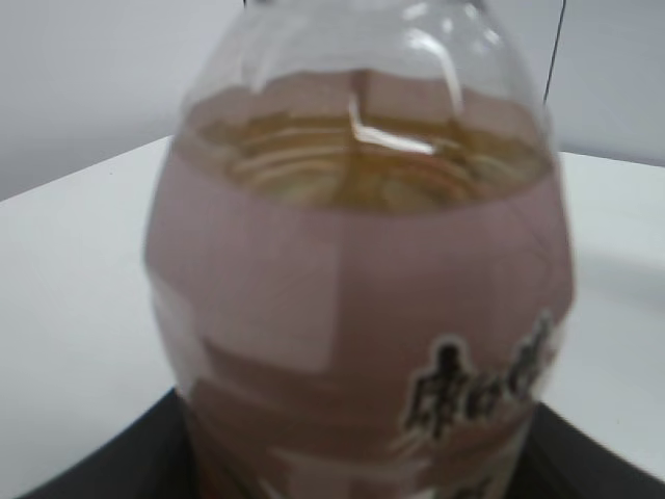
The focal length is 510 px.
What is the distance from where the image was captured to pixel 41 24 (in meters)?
0.489

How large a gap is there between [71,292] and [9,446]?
0.105 meters

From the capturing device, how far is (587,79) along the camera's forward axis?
512mm

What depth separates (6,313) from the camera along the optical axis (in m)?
0.280

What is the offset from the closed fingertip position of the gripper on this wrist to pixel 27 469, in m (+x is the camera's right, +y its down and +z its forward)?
(-0.122, 0.057, 0.081)

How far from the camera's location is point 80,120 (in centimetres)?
54.4

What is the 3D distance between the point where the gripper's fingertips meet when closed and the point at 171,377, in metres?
0.153

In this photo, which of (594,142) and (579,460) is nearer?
(579,460)

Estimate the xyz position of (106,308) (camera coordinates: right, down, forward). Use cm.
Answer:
(-12.5, 4.2, 28.6)

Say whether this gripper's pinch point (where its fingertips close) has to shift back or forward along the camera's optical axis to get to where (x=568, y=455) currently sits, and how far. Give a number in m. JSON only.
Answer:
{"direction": "back", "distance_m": 0.045}

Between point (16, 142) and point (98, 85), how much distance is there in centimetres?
10.4

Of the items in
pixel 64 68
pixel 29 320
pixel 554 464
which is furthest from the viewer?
pixel 64 68

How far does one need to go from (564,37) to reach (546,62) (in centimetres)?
2.9

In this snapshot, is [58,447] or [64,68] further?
[64,68]

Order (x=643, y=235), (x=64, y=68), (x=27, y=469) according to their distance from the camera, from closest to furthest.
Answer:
(x=27, y=469) → (x=643, y=235) → (x=64, y=68)

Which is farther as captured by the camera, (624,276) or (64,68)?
(64,68)

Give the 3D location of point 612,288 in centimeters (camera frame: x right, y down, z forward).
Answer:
(17.3, 3.4, 31.8)

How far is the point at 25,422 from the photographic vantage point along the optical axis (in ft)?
0.720

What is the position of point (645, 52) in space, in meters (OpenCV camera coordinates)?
(0.287, -0.165, 0.473)

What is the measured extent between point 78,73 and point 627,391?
54.6 cm

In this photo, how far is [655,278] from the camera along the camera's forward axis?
32.9cm

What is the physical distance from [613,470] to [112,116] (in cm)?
59.7

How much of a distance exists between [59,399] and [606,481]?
0.757ft

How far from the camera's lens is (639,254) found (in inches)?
13.90

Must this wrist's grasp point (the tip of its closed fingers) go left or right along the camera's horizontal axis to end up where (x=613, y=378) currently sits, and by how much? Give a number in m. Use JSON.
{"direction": "right", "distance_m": 0.134}

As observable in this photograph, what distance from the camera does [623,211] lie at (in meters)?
0.408

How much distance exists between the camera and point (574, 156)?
0.507 metres
